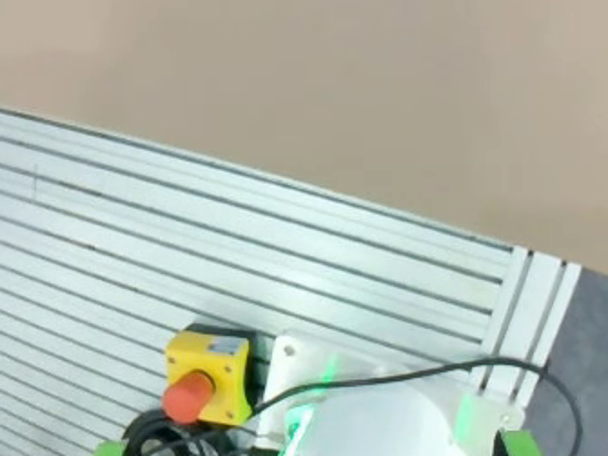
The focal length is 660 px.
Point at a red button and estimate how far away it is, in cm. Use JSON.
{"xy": [186, 396], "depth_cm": 56.3}
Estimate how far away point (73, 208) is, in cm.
64.9
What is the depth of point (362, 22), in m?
0.376
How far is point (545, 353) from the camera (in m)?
0.558
